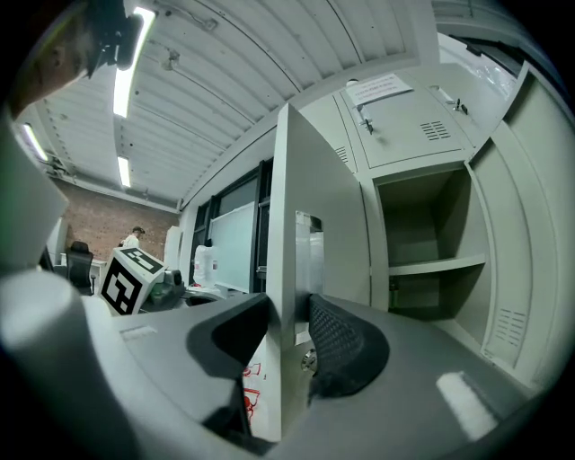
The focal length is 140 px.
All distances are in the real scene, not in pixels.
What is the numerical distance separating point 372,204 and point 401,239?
1.460ft

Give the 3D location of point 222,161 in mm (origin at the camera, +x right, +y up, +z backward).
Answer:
(-1152, 1157, -2067)

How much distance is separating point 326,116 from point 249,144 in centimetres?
157.2

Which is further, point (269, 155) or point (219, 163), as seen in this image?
point (219, 163)

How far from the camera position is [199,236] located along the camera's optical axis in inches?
119.73

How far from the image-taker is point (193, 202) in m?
3.338

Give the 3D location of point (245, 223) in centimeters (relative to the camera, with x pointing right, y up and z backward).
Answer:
(-64.6, 7.4, -196.2)

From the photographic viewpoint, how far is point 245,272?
5.690ft

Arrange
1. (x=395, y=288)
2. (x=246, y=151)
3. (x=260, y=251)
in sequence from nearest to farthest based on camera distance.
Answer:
(x=395, y=288) < (x=260, y=251) < (x=246, y=151)

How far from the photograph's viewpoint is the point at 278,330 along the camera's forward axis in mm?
92

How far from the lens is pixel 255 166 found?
2043 mm

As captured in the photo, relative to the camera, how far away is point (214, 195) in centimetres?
295.5

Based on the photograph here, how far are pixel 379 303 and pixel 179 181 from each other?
13.261ft

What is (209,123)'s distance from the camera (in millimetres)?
1464

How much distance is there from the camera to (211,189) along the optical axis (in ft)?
8.864

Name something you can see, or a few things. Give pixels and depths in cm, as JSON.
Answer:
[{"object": "door", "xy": [289, 225], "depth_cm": 10.9}]

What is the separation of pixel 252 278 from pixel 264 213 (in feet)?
2.600

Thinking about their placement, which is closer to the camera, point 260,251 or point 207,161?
point 260,251
